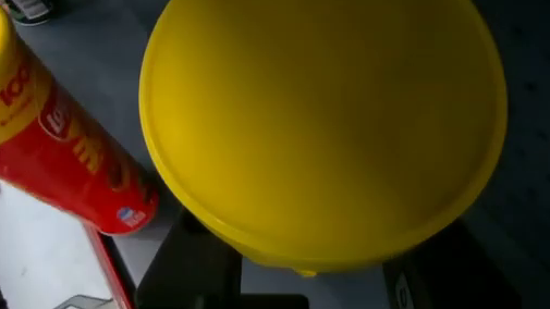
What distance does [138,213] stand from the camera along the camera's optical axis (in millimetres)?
300

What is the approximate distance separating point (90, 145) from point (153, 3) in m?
0.305

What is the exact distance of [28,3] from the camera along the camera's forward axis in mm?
411

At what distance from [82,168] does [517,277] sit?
0.341m

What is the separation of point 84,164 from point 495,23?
270 millimetres

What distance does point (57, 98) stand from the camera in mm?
184

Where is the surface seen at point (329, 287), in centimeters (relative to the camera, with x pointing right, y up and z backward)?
(4.3, -10.7, -29.3)

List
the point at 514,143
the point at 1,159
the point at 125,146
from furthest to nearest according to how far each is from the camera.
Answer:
the point at 125,146 > the point at 514,143 > the point at 1,159

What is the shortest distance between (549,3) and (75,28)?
47.2 centimetres

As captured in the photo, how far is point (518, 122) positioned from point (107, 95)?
1.255ft

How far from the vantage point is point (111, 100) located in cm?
38.5

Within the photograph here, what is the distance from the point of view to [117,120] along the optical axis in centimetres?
37.3

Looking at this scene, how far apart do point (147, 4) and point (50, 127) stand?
0.330 metres

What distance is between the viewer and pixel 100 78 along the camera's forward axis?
0.399 m

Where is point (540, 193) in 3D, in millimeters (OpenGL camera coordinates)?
(197, -29, -267)

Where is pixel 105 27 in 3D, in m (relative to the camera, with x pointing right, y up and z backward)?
(-0.212, 0.158, -0.437)

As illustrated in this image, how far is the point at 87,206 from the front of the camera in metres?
0.248

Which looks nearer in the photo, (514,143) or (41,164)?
(41,164)

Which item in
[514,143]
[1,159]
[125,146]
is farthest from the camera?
[125,146]

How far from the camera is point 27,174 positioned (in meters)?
0.190

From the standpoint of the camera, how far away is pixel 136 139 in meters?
0.361

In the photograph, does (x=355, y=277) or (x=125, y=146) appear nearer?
(x=355, y=277)

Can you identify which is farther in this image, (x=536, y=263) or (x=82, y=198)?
(x=536, y=263)
